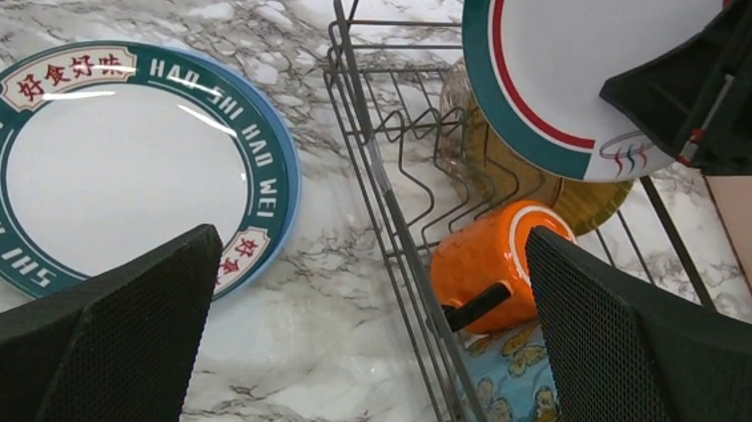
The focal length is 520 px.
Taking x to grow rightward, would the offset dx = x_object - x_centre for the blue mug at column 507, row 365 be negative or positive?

positive

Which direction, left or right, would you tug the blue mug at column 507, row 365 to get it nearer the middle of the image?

left

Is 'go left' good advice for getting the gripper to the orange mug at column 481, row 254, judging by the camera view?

no

